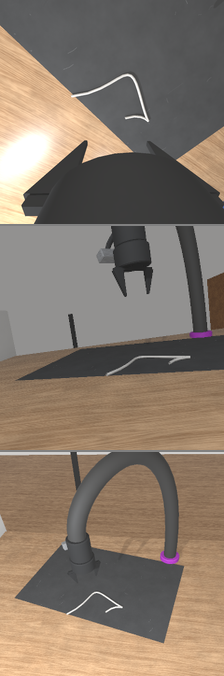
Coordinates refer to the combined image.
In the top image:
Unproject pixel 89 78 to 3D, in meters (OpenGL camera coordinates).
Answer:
(-0.057, 0.083, -0.260)

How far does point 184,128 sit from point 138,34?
0.293m

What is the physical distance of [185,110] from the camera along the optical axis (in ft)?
1.001

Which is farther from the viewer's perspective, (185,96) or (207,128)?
(207,128)

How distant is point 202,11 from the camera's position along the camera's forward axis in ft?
0.766

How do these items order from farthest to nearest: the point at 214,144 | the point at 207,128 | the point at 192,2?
the point at 214,144 → the point at 207,128 → the point at 192,2

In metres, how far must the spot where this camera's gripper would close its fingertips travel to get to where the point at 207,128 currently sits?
0.366

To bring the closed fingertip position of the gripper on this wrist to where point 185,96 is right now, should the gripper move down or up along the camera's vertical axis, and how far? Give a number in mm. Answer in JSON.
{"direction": "up", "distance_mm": 79}

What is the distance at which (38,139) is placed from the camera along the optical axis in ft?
0.987

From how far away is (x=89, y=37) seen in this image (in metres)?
0.234

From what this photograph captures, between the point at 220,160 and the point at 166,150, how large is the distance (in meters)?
0.222

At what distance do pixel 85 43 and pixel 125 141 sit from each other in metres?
0.278

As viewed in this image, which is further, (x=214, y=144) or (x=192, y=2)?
(x=214, y=144)

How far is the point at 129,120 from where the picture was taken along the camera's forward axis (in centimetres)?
30.2

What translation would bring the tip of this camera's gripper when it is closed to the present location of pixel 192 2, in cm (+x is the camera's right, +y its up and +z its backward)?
(17.0, 27.4, -10.9)

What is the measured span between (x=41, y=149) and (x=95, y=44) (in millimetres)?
329

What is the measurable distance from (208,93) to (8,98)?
1.754ft

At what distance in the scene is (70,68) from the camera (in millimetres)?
250

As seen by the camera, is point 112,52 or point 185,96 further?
point 185,96

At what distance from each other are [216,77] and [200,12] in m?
0.161

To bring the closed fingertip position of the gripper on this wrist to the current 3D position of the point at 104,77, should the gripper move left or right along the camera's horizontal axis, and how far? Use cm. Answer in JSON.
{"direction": "left", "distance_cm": 2.6}

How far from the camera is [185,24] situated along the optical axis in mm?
239

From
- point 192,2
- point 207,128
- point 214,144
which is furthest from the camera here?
point 214,144

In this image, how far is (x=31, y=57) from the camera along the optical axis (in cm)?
23.8

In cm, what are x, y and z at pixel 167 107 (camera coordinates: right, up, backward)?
(16.0, 1.3, -29.8)

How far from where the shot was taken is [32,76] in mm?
250

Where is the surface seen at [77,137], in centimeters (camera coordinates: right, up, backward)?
(-10.2, -7.5, -30.8)
